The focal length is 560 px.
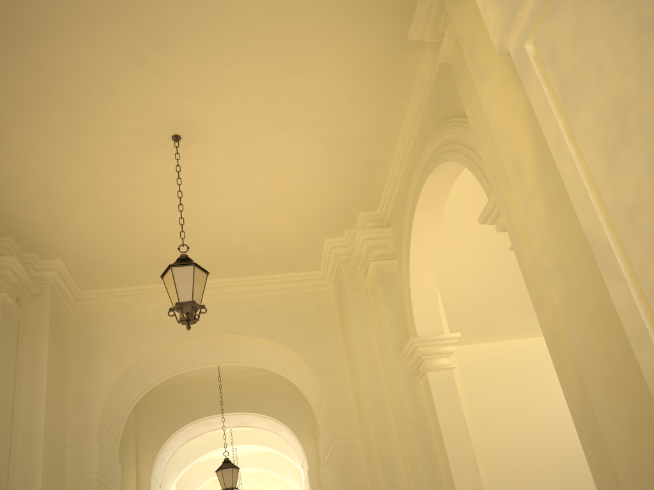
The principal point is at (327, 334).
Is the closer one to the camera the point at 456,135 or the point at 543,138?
the point at 543,138

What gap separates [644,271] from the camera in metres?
1.83

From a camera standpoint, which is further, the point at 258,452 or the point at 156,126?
the point at 258,452

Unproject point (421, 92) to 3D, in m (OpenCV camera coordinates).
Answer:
(1.09, -2.80, 6.48)

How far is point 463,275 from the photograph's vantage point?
11.3 m

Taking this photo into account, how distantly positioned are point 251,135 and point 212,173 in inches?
32.6

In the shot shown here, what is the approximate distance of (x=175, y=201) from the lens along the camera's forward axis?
303 inches

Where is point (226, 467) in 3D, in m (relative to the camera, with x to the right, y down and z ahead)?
(-2.01, 2.68, 11.20)

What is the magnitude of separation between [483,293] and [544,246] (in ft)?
30.4

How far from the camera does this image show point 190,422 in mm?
13347

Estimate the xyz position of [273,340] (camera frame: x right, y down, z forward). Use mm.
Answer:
(-921, 107, 9549)

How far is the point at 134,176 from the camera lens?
712 centimetres

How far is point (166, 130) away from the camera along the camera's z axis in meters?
6.52

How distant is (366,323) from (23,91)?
5323 mm

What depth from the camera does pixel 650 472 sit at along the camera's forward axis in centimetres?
254

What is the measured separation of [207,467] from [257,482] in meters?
4.26

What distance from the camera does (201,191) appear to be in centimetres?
758

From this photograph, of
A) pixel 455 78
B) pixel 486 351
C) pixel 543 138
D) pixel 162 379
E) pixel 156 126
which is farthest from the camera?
pixel 486 351

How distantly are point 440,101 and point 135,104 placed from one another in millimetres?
3328

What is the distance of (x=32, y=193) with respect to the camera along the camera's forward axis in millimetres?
7099

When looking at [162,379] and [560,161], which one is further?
[162,379]

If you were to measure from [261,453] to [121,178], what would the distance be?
16456 mm

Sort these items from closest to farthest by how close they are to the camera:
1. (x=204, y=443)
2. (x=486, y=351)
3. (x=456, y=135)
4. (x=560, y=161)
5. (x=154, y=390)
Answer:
(x=560, y=161) → (x=456, y=135) → (x=154, y=390) → (x=486, y=351) → (x=204, y=443)
